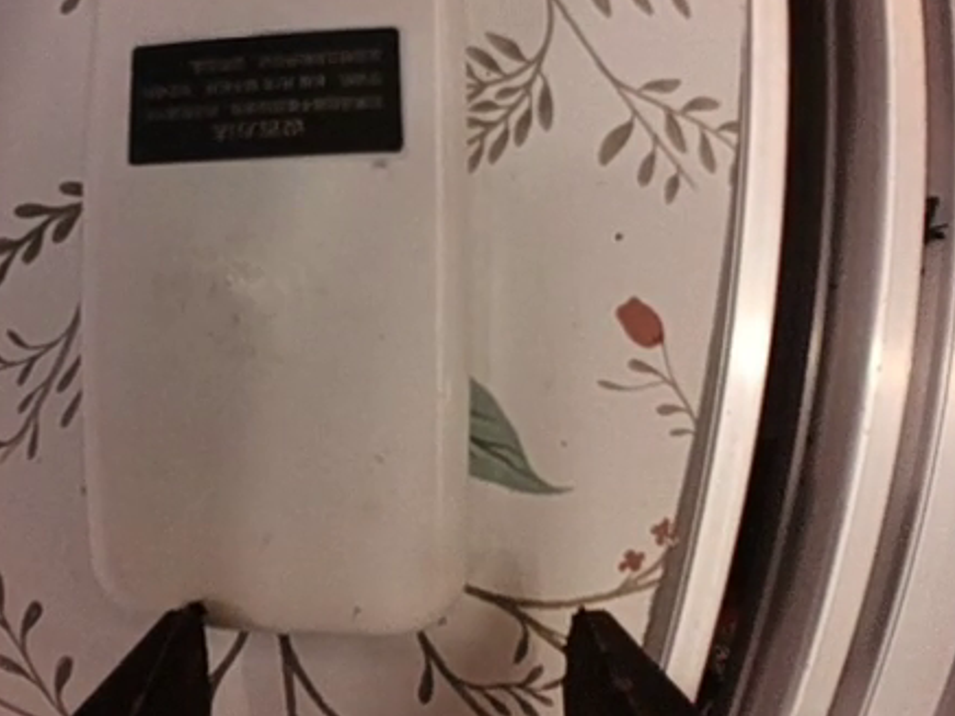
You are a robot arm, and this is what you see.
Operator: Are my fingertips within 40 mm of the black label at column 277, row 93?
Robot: no
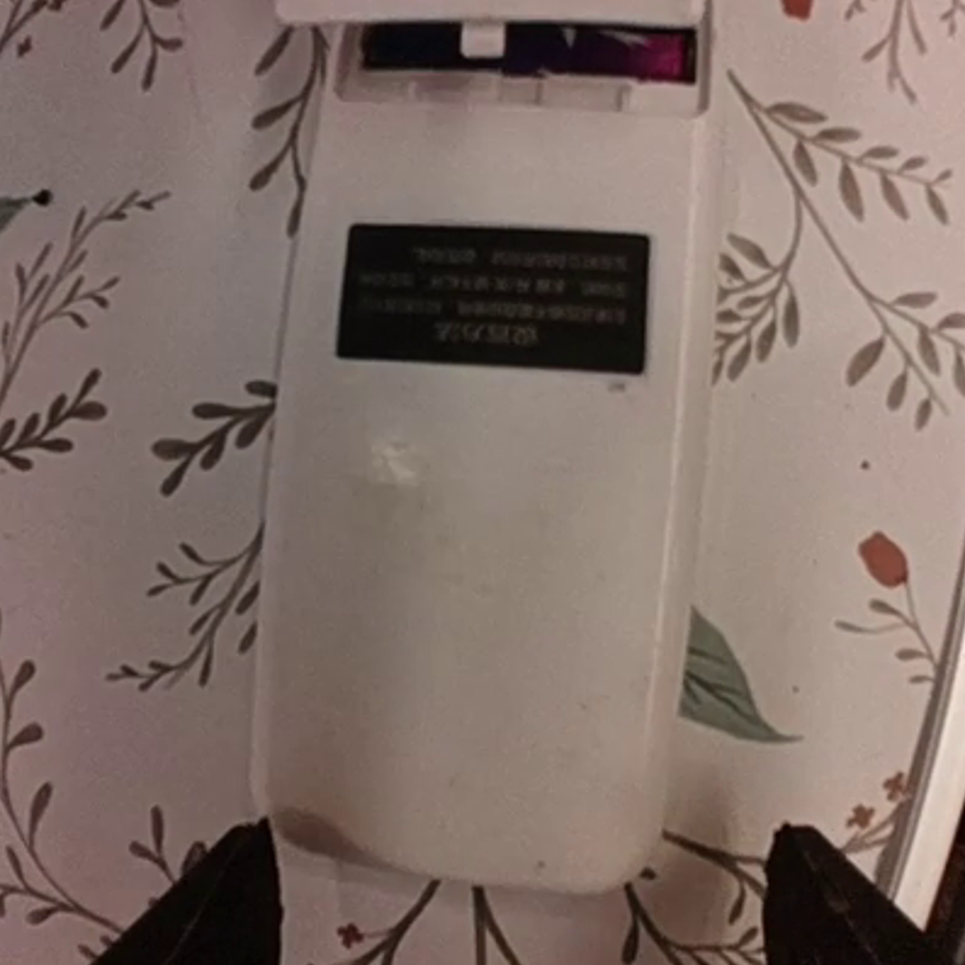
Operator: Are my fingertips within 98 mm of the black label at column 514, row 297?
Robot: yes
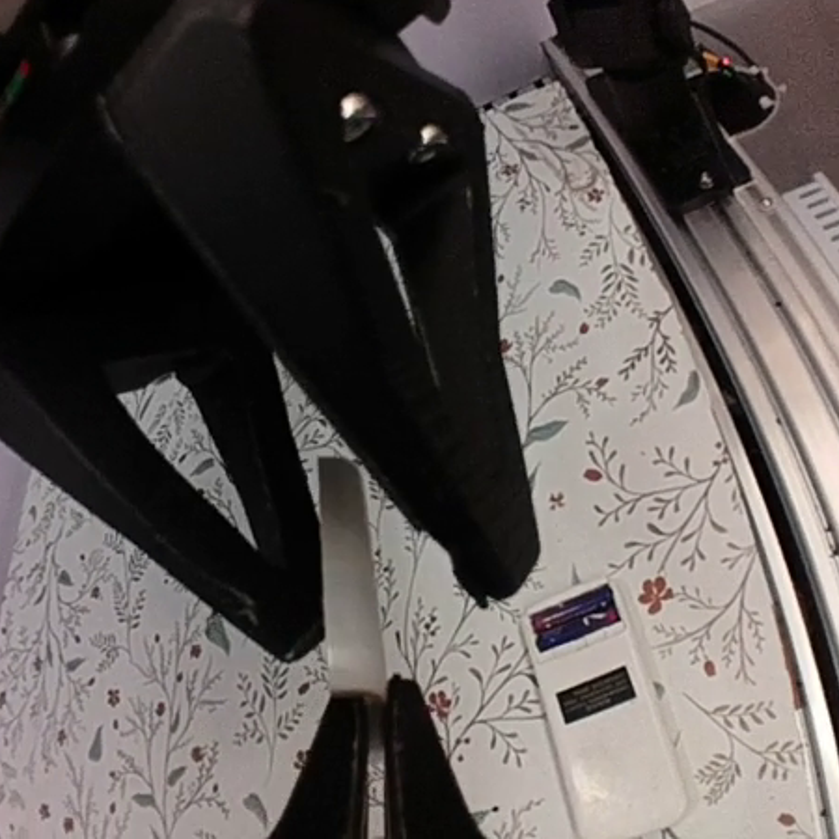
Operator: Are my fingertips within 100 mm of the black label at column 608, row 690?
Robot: no
